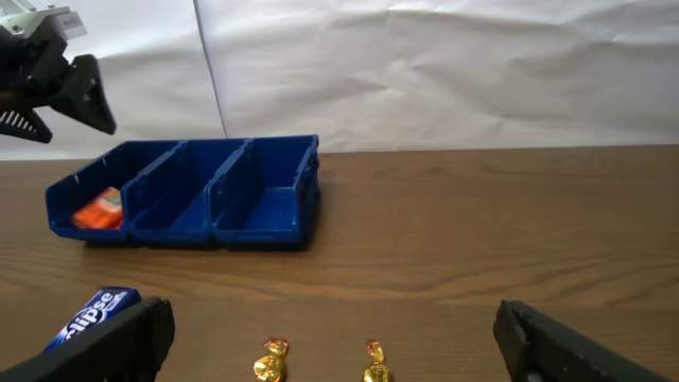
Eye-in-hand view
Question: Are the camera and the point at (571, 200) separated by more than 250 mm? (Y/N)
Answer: Y

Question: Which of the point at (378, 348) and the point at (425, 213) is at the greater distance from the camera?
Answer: Probably the point at (425, 213).

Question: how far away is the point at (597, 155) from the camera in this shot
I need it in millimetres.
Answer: Depth: 545 mm.

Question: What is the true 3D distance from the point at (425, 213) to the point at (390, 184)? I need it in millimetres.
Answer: Roughly 89 mm.

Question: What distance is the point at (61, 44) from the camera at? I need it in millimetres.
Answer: The point at (61, 44) sits about 328 mm away.

